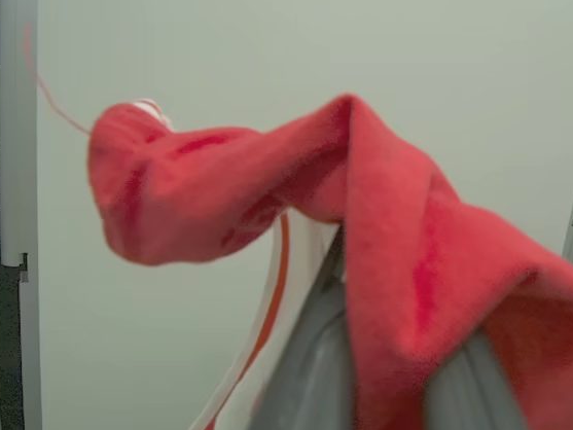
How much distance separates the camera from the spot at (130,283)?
Around 26in.

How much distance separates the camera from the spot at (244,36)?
Around 24in.

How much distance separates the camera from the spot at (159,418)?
Around 29in.

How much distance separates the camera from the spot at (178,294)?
Around 27in.

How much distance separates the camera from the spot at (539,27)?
Around 32in.

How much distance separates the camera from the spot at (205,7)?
Around 23in.

